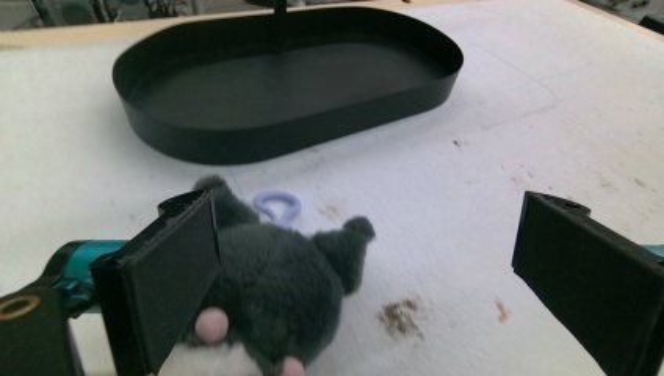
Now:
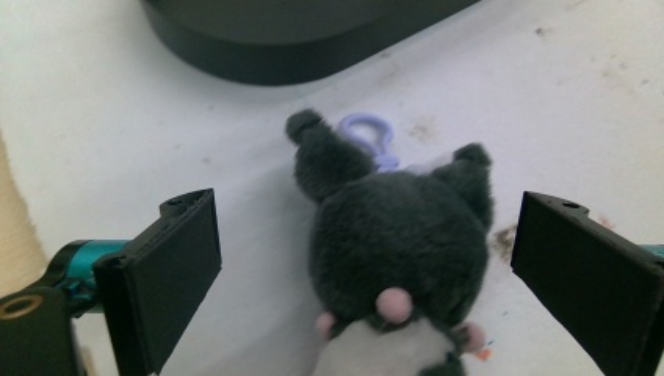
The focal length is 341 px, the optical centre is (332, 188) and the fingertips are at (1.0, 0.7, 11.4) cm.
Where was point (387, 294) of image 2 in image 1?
[206, 312]
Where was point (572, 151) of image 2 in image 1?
[474, 239]
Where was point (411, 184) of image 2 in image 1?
[268, 231]
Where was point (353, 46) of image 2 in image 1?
[280, 138]
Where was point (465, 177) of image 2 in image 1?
[340, 240]
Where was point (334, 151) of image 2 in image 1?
[223, 206]
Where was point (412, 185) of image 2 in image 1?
[269, 232]
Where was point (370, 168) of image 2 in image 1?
[251, 222]
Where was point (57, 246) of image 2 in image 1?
out of view
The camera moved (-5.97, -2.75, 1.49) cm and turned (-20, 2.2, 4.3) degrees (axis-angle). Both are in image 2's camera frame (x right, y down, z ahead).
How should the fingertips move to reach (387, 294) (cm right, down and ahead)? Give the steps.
In image 1: (206, 312)
Lens distortion: small
With the camera's turn undone = (206, 312) rotated by (20, -2.2, -4.3) degrees = (204, 198)
Parallax in x = 204 - 387 = -183 px
Pixels from centre = 204 - 332 = -128 px
Depth = (focal length * move right - pixels from centre * move ahead) / parallax = (341 * (-5.97) - (-128) * 1.49) / (-183) = (-2035.77 - (-190.72)) / (-183) = -1845.05 / (-183) = 10.1 cm
Right of the camera = (x - centre x) * depth / focal length = (387 - 332) * 10.1 / 341 = 1.6 cm
Down from the camera = (y - centre y) * depth / focal length = (294 - 188) * 10.1 / 341 = 3.1 cm
From the fingertips = (right, down, depth) - fingertips = (1.6, 3.1, 10.1) - (1.0, 0.7, 11.4) = (0.6, 2.4, -1.3) cm
Between the fingers? no
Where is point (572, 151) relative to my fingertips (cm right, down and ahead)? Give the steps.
In image 1: (474, 239)
Lens distortion: small
With the camera's turn undone = (474, 239) rotated by (20, -2.2, -4.3) degrees = (460, 108)
Parallax in x = 460 - 572 = -112 px
Pixels from centre = 460 - 332 = 128 px
Depth = (focal length * move right - pixels from centre * move ahead) / parallax = (341 * (-5.97) - 128 * 1.49) / (-112) = (-2035.77 - 190.72) / (-112) = -2226.49 / (-112) = 19.9 cm
Right of the camera: about 14.2 cm
Down from the camera: about -2.2 cm
From the fingertips = (right, down, depth) - fingertips = (14.2, -2.2, 19.9) - (1.0, 0.7, 11.4) = (13.2, -2.9, 8.5) cm
Between the fingers? no
